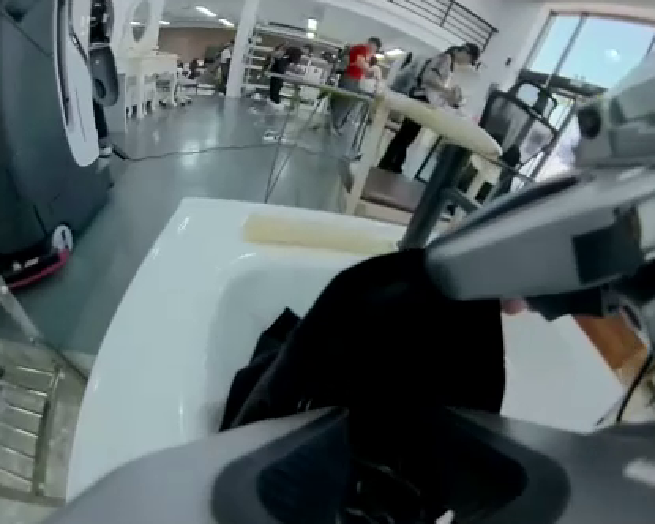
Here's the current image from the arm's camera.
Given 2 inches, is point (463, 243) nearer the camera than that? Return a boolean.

false

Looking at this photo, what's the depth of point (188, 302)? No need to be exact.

9 inches

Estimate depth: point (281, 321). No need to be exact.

13 inches

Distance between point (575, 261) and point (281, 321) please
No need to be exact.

12 inches

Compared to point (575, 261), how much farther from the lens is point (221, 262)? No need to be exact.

9 inches

